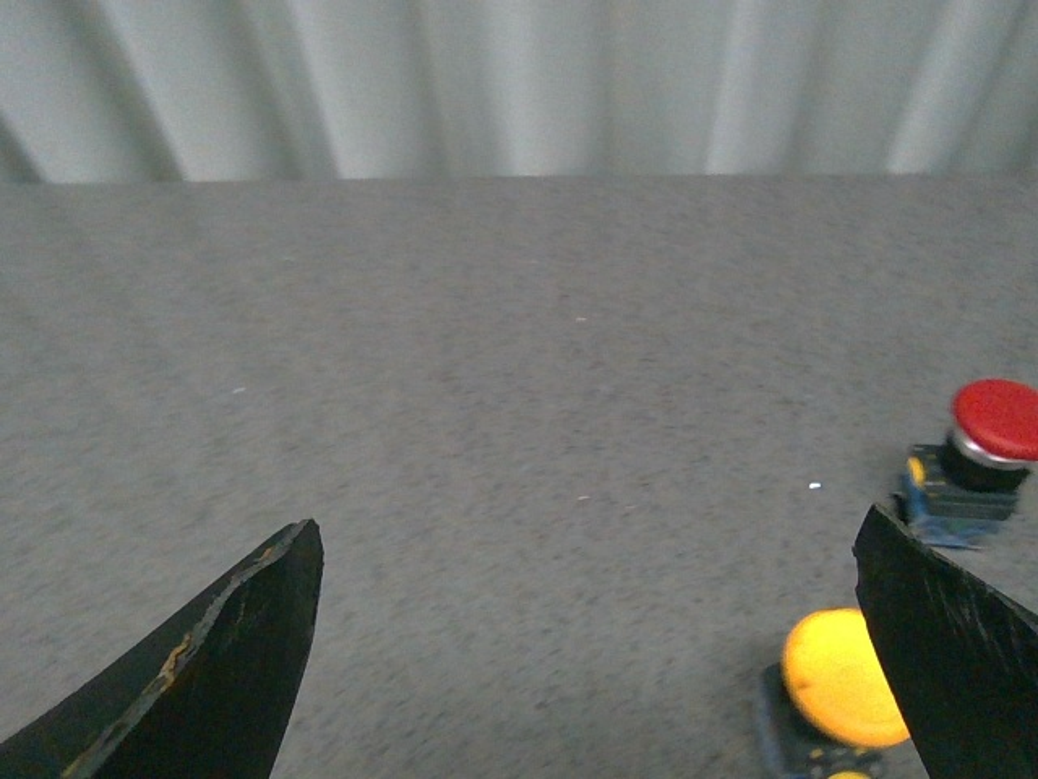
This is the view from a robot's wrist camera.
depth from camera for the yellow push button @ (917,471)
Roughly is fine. Roughly 0.27m.
